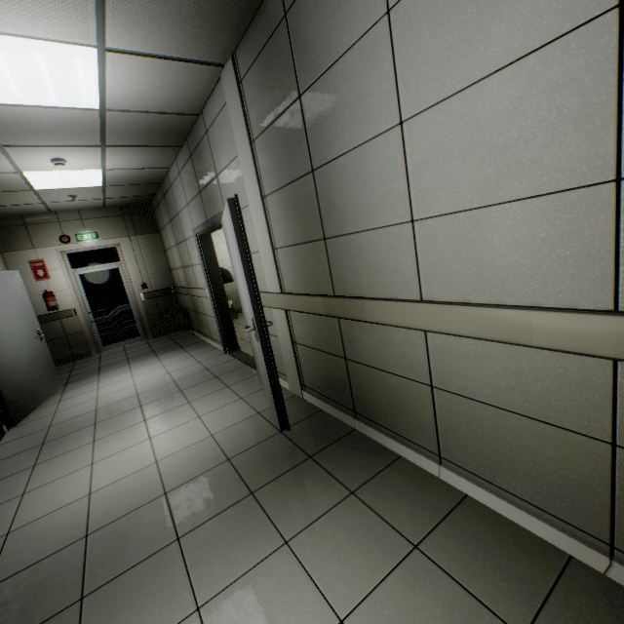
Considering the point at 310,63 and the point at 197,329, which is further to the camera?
the point at 197,329

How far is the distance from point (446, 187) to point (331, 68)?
1.07 meters

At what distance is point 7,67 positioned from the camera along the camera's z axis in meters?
2.34

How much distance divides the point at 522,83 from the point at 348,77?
981 mm

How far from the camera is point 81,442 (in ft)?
11.1

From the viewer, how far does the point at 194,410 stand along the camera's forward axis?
3.60m

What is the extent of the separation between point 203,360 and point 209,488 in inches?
132

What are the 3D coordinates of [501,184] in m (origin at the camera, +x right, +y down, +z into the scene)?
(0.78, -0.52, 1.29)

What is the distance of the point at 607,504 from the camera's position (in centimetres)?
128

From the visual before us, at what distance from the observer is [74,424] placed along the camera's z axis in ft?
12.6

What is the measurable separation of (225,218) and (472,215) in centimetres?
224

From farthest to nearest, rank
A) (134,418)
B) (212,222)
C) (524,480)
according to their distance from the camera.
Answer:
(212,222)
(134,418)
(524,480)

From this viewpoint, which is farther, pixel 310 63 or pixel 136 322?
pixel 136 322

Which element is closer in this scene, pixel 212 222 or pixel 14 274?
pixel 212 222

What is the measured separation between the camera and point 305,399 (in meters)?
3.37

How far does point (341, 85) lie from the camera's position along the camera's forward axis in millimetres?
1830

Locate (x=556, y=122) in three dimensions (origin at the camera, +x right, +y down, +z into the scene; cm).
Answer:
(86, -66, 109)

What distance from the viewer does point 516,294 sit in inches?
53.3

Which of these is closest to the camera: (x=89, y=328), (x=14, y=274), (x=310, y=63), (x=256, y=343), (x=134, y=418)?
(x=310, y=63)

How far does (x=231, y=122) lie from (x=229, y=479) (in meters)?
3.18

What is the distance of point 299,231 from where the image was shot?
8.57ft

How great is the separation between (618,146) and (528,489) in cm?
152

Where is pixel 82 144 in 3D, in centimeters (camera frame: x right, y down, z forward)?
(-283, -206, 384)
